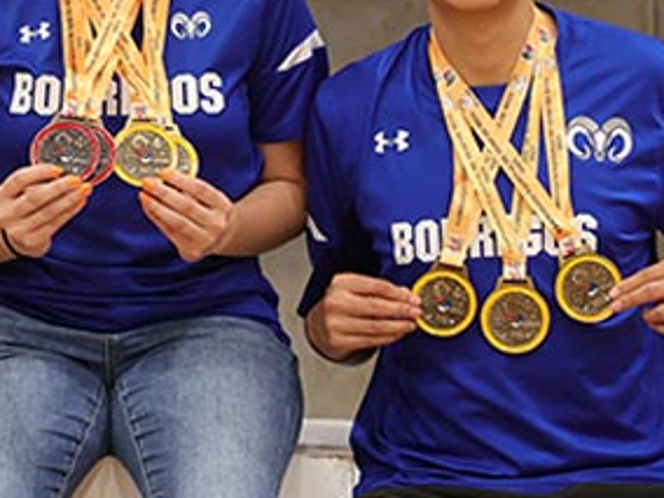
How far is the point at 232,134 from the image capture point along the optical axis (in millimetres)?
2687

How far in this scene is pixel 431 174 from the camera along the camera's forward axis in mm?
2606

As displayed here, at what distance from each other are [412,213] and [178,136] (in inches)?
15.9

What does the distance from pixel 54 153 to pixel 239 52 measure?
0.37 m

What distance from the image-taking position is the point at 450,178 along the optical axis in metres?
2.60

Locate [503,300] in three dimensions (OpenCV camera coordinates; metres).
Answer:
(0.27, 0.08, 2.55)

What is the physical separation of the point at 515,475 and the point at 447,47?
0.71 metres

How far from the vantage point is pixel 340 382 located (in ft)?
13.4

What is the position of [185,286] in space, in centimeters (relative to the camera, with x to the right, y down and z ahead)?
(-25, 6, 271)

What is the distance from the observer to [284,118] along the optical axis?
9.06ft

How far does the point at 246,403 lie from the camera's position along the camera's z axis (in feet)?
8.29

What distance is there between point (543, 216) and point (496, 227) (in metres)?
0.08

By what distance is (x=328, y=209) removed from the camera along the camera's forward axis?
2.72m

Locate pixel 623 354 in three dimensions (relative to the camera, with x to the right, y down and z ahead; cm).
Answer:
(46, 17, 262)

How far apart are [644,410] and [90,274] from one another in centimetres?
93

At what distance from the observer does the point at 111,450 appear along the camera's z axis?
2.60 meters

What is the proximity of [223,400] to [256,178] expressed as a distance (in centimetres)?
45

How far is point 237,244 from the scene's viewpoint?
8.67 feet
